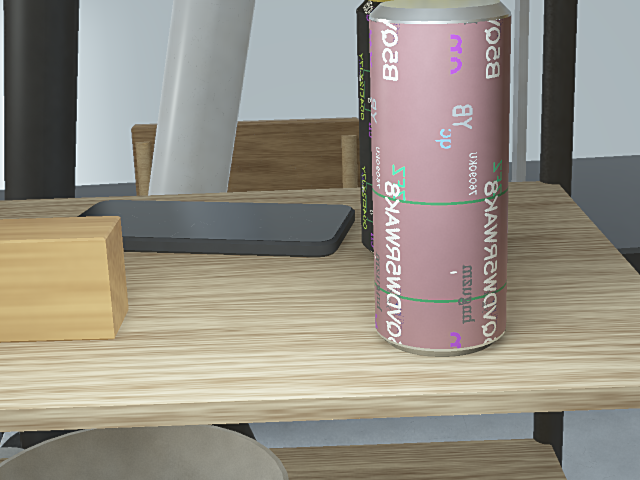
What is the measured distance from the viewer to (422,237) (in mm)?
419

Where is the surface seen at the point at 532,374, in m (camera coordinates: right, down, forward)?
(0.079, 0.050, 0.417)

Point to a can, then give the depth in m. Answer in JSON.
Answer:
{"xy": [440, 173], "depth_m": 0.410}

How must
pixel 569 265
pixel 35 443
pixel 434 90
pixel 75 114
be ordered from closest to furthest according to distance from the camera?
pixel 434 90 < pixel 569 265 < pixel 75 114 < pixel 35 443

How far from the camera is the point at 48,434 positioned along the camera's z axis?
1.05 meters

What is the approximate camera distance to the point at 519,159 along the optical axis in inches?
155.40

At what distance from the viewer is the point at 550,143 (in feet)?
2.22

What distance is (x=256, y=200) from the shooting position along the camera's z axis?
671 mm

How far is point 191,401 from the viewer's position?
0.41 metres

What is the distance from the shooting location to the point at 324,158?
2063 millimetres

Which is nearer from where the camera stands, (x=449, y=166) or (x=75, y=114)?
(x=449, y=166)

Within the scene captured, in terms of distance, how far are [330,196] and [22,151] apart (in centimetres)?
38.5

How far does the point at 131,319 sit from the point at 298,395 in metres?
0.11

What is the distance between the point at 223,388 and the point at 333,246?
0.532 feet

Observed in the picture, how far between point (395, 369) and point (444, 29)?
0.13 meters

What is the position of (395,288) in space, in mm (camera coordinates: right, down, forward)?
(29, 19, 432)

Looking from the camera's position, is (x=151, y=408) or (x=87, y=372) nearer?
(x=151, y=408)

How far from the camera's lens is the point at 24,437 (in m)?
1.06
